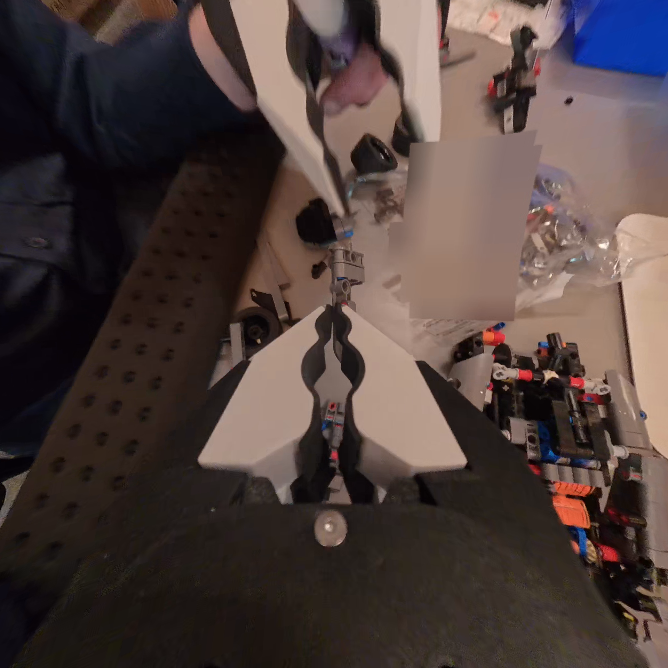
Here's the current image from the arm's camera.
In the real scene, the model at (564,415) and the slim grey lego assembly at (346,265) are separated by 145 millimetres, point to point.
In terms of distance to the camera, between the model at (564,415) and the dark perforated panel at (144,325) the larger belongs to the dark perforated panel.
The picture puts the spot at (435,473) at a depth of 63 millimetres.
The real-world distance between the spot at (435,473) and the spot at (195,356) is approximately 194 millimetres.
The distance separating the spot at (481,404) and the dark perforated panel at (144,325) is roughly 247 millimetres.
